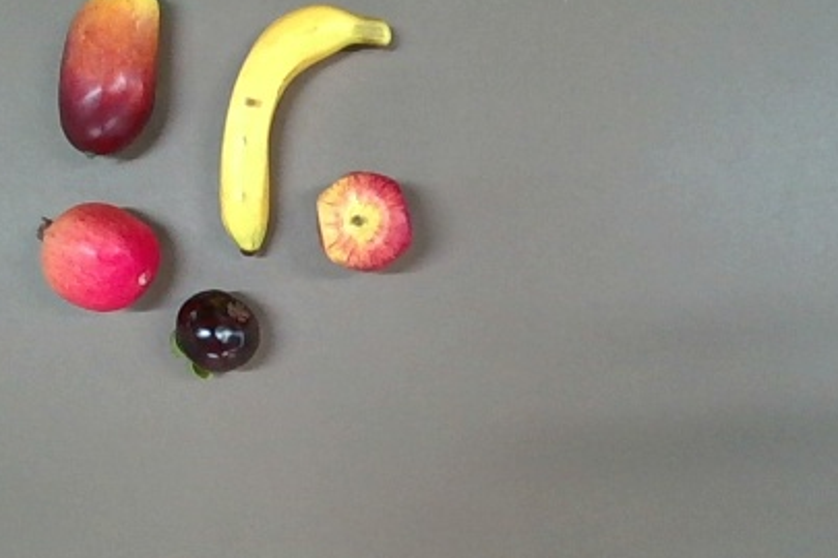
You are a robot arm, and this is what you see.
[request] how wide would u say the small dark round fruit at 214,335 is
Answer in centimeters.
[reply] approx. 5.6 cm
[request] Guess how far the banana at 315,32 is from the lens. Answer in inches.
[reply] approx. 22.0 in
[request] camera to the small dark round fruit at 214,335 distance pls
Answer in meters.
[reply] approx. 0.569 m
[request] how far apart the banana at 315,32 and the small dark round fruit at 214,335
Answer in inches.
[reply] approx. 8.8 in
